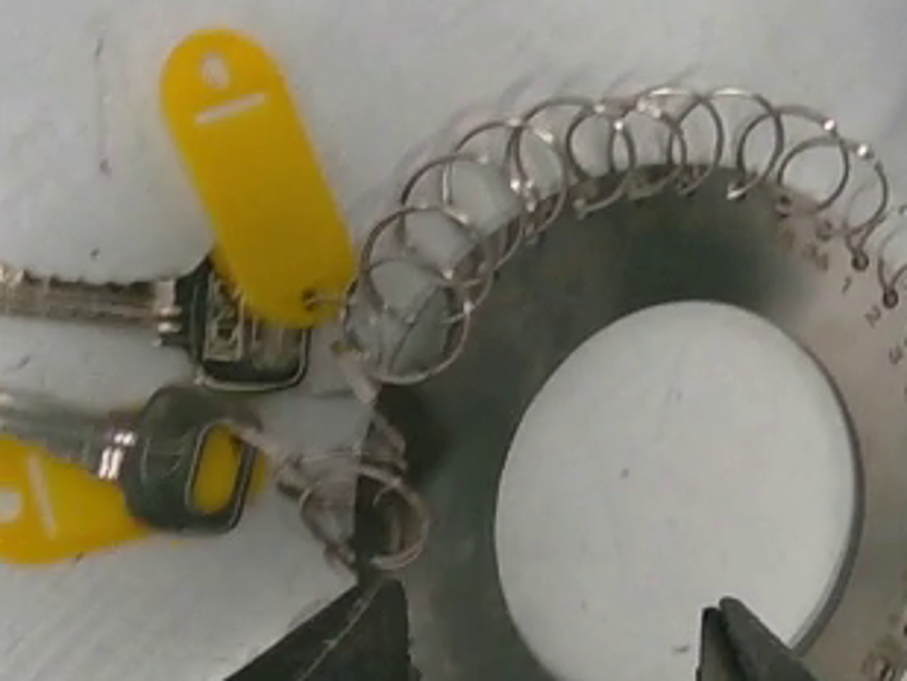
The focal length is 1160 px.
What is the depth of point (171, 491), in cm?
19.2
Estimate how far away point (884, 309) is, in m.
0.253
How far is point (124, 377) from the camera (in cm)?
19.0
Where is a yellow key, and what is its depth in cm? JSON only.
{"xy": [283, 248], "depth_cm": 19.3}
